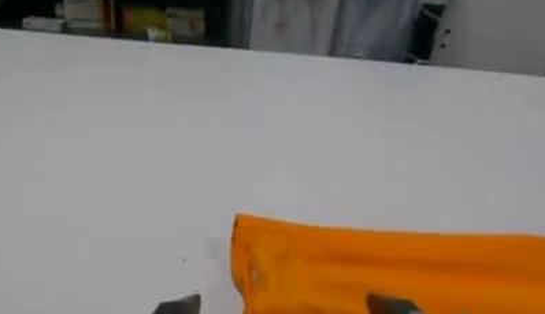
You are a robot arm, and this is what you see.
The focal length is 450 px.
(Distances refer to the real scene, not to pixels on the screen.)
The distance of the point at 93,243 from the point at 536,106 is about 0.563 meters.
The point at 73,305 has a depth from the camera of 0.229 meters.
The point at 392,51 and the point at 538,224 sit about 1.808 meters from each other.
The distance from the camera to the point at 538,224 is 0.351 meters.
